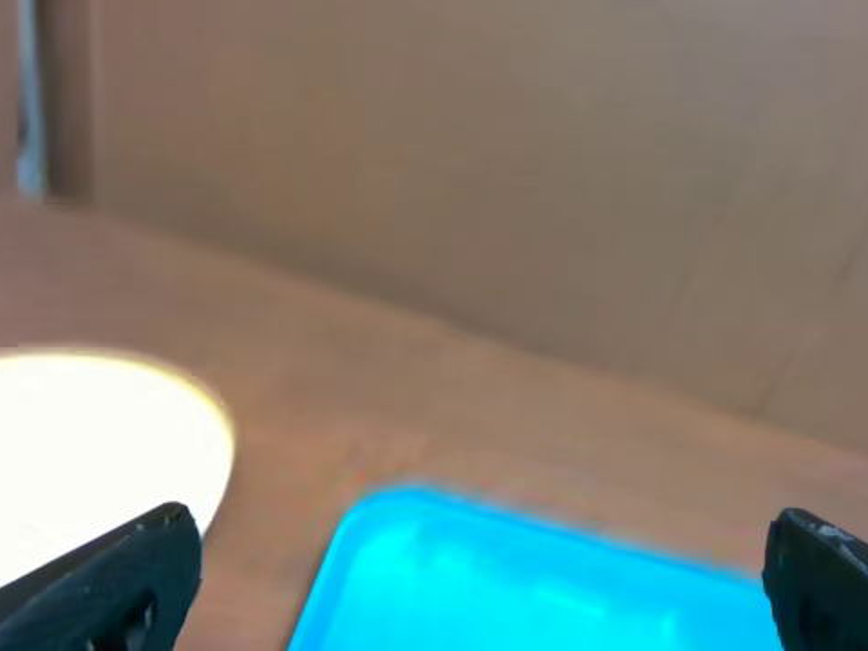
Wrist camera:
What's the approach distance from the fingertips to the tray @ (443, 541)? Measure in cm. Leave out the unit. Answer: 18.5
how far should the hand go to the side and up or down to be in front of the tray @ (443, 541)
Measure in cm. Leave out the unit. Use signs: + is right and up. Answer: [-2.4, -19.4]
How much reach is still needed along the approach axis to get level with the plates @ (28, 472)? Measure in cm. Leave out the unit. Answer: 17.0
how much left or right till im lined up with the plates @ (28, 472)
Measure in cm. Leave out the unit. Positive means right. Answer: -24.1
